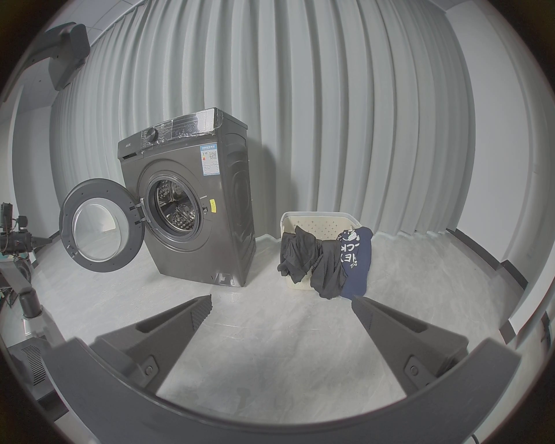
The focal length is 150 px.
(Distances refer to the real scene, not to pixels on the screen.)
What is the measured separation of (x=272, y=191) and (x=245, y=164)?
0.325 meters

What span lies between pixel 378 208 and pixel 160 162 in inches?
55.19

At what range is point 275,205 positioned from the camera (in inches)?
42.51

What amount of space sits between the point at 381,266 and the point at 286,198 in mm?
818

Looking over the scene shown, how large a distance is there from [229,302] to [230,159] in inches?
26.56

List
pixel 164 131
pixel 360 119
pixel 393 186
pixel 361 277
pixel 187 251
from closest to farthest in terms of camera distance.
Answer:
pixel 164 131, pixel 361 277, pixel 187 251, pixel 360 119, pixel 393 186

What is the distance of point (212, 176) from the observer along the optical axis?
0.509 meters

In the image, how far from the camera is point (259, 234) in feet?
4.021

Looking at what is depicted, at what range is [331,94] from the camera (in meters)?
0.762

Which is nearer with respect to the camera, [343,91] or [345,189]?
[343,91]

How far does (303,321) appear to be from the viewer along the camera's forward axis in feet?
1.935

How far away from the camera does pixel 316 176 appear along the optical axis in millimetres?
1012

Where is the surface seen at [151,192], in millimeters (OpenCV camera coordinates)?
(-599, -142, 575)

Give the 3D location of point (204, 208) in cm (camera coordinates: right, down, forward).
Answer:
(-29.8, -5.6, 57.3)

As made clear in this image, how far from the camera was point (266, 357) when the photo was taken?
449 mm

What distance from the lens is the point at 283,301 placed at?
69.8cm

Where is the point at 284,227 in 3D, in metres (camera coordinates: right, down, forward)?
(0.031, 0.027, 0.752)

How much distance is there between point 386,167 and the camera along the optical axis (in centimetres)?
92.0

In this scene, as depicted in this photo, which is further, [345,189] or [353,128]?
[345,189]

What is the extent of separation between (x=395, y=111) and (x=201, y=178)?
1310 mm

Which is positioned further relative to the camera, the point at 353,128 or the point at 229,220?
the point at 353,128

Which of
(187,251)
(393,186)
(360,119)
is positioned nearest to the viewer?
(187,251)

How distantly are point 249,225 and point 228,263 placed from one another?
272 millimetres
